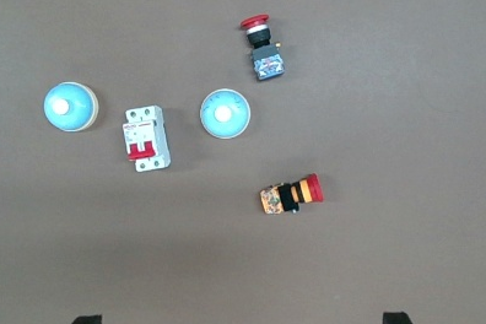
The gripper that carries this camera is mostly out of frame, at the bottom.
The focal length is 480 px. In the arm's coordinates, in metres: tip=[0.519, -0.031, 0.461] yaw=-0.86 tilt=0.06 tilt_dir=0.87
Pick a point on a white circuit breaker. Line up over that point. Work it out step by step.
White circuit breaker: pixel (144, 135)
Going straight down, the gripper lands at: (266, 172)
Offset right in the image ≈ -0.141 m
Offset up in the image ≈ 0.054 m
Image right, in the arm's axes = (cos(yaw), sin(yaw)) = (cos(-0.86), sin(-0.86)) = (0.652, -0.758)
Image up, in the arm's axes = (-sin(yaw), cos(yaw)) = (0.758, 0.652)
Move = offset right × image right + offset up × image up = -0.141 × (0.652, -0.758) + 0.054 × (0.758, 0.652) = (-0.051, 0.142) m
Goal = tip + move = (0.519, -0.031) + (-0.051, 0.142) = (0.468, 0.111) m
Distance to move = √((-0.051)² + 0.142²) = 0.151 m
Lined up before moving (within 0.02 m)? 0.151 ≥ 0.02, so no
